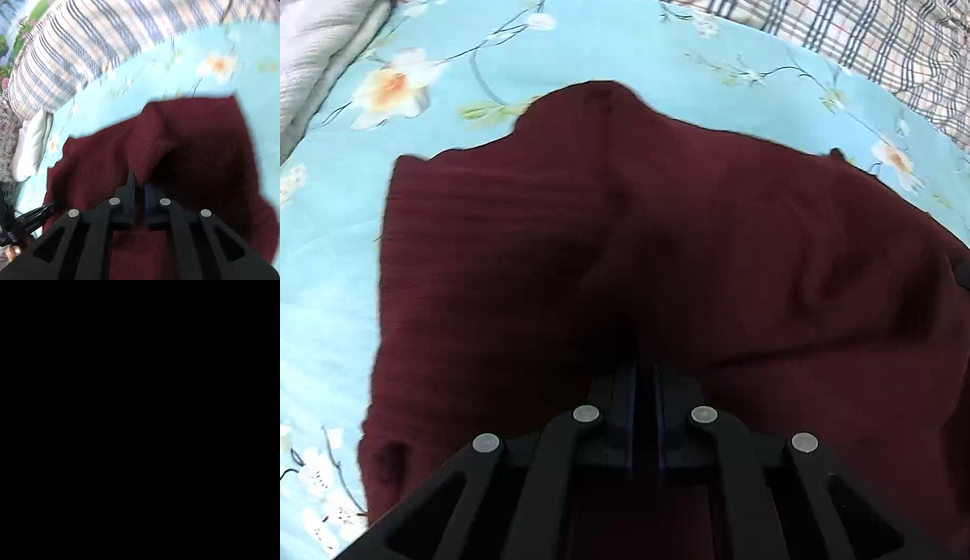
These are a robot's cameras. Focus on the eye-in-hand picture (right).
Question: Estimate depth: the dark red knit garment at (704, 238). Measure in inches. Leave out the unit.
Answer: 5.8

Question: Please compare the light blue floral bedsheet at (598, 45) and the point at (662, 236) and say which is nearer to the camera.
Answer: point at (662, 236)

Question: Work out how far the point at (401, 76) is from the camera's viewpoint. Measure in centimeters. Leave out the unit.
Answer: 19.6

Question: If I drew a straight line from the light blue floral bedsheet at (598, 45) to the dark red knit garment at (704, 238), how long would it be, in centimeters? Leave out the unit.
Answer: 23.7

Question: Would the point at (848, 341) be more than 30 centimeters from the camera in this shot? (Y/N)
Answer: N.

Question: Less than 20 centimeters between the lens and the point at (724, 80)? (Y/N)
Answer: N.

